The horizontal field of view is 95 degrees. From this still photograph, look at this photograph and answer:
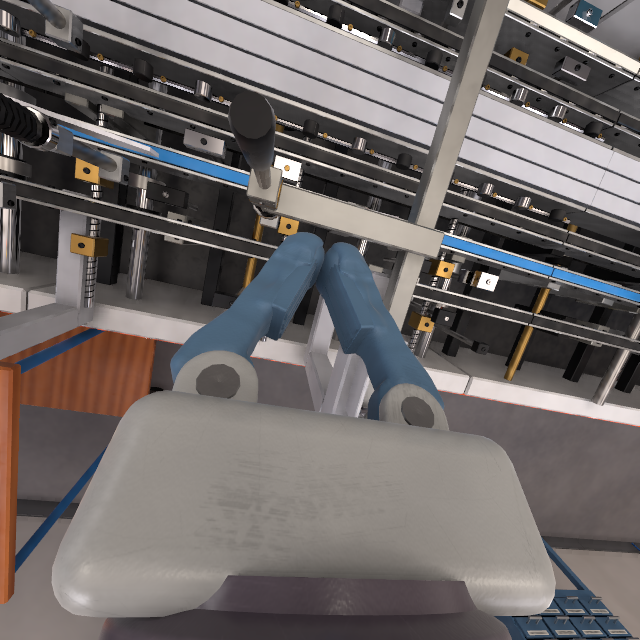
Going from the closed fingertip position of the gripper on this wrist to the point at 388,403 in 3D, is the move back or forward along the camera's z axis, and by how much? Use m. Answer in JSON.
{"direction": "back", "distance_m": 0.046}

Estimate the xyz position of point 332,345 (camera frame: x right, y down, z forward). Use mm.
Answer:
(37, 75, 850)

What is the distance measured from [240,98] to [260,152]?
0.023 m

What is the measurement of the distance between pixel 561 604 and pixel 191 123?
2530mm

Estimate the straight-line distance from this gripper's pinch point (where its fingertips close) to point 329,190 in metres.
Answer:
0.855

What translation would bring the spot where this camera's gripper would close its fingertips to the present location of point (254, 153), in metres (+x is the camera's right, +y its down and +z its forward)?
(-0.031, -0.053, 0.016)

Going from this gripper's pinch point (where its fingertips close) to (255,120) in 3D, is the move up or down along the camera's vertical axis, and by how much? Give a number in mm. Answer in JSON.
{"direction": "up", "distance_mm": 56}

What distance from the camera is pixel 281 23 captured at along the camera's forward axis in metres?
0.491

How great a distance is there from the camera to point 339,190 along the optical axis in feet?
3.580

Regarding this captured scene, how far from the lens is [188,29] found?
18.87 inches

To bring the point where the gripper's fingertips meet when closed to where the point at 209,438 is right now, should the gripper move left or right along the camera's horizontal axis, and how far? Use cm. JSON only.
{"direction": "left", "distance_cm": 1.6}

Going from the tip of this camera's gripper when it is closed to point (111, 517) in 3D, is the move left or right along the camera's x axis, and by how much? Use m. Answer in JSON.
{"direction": "left", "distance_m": 0.025}

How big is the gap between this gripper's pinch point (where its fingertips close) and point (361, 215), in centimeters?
23.1

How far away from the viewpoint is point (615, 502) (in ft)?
7.525

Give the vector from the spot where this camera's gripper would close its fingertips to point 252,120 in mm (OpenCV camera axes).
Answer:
(-27, -55, -3)

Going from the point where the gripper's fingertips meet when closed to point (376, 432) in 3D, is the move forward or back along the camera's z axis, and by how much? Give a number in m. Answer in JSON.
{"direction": "back", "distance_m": 0.069}

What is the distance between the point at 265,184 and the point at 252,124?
113 mm

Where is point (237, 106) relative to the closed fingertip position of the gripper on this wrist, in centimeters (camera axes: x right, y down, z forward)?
(-3.3, -6.0, -0.5)

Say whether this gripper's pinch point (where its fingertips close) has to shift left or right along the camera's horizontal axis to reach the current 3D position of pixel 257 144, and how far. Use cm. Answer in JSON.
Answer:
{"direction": "left", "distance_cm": 2.7}

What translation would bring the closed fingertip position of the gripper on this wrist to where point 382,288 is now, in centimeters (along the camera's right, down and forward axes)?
(8.8, -1.9, 28.6)
